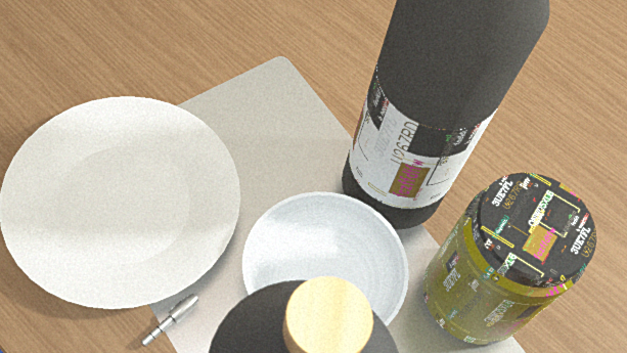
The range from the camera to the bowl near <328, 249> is 0.61 m.
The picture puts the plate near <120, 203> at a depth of 0.60 m.
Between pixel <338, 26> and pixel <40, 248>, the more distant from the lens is pixel <338, 26>.
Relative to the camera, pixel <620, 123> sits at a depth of 0.71 m.
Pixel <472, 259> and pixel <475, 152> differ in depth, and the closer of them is pixel <472, 259>.
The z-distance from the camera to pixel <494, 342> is 0.58 m.
